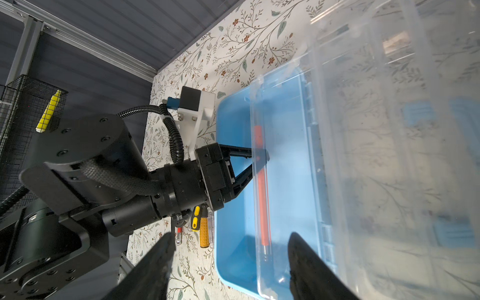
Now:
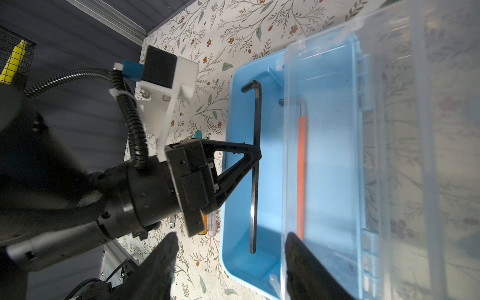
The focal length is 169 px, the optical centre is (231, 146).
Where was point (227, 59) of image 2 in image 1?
[221, 88]
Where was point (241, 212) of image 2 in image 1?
[235, 222]
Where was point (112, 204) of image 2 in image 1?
moved
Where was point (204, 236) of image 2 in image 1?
[207, 249]
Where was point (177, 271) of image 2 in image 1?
[184, 286]
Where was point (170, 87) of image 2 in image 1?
moved
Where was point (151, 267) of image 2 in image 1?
on the gripper
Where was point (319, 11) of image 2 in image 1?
[290, 45]
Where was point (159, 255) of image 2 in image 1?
on the gripper
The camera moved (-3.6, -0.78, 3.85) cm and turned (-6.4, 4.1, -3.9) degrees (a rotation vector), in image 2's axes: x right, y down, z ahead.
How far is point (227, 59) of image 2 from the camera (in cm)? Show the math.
Match in image 1: (221, 88)
Lens distortion: small, but non-square pixels can throw off triangulation
Depth ≈ 36.6 cm
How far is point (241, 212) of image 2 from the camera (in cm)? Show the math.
Match in image 1: (235, 222)
Lens distortion: small, but non-square pixels can throw off triangulation
Depth ≈ 25.7 cm
